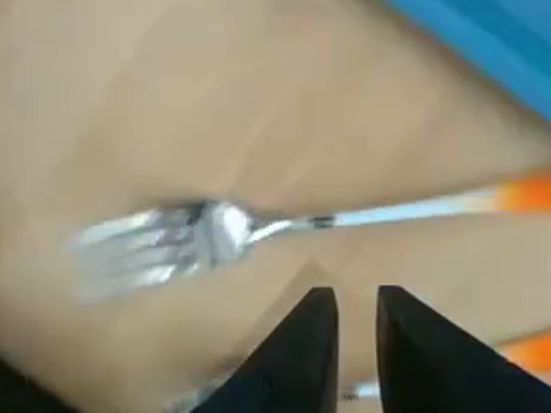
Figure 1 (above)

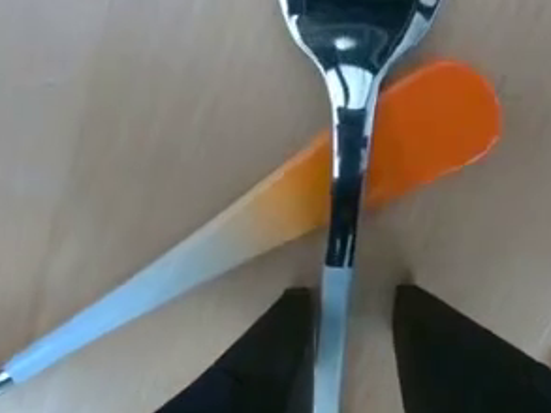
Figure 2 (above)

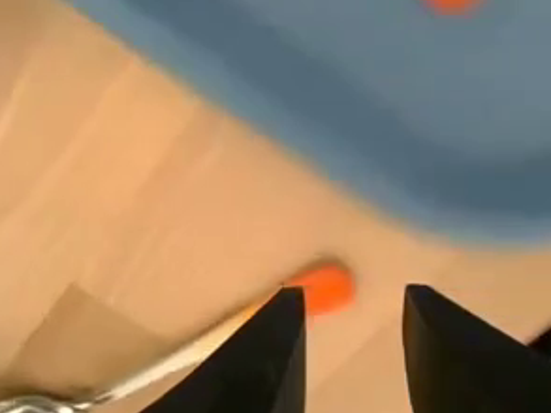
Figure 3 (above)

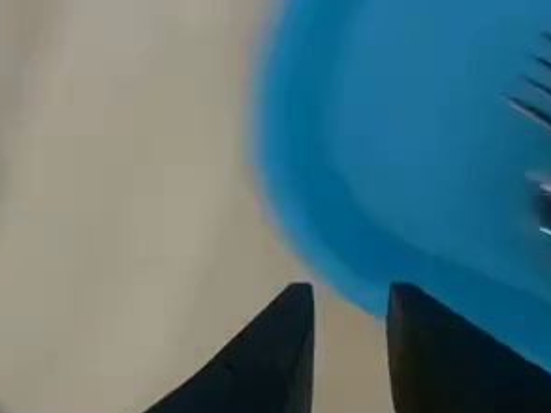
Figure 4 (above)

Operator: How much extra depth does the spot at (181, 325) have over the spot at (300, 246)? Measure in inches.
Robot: 1.5
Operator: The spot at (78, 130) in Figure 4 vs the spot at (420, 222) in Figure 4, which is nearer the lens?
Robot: spot at (420, 222) in Figure 4
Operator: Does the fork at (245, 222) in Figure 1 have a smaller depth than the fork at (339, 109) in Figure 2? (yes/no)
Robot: no
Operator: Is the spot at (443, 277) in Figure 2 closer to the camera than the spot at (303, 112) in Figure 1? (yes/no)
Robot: yes
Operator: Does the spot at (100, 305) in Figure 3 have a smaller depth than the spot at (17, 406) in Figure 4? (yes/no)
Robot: yes
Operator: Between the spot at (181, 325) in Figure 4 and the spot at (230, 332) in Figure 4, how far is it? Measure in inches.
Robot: 0.8
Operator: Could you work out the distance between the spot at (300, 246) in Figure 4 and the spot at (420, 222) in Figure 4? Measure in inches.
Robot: 1.7
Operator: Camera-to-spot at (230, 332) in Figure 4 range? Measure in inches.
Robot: 9.3
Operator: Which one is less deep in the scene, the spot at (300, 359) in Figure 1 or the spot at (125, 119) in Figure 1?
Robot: spot at (300, 359) in Figure 1
